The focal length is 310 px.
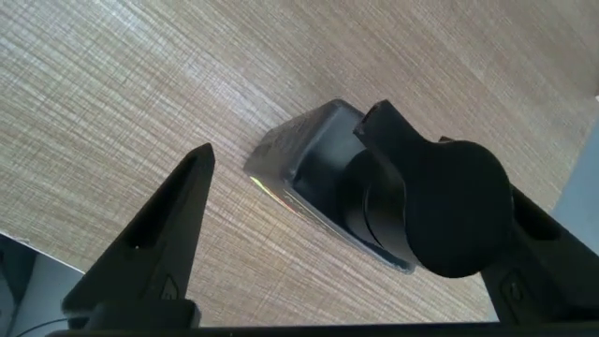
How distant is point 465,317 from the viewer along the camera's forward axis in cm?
25.0

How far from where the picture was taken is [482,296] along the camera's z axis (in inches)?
10.14
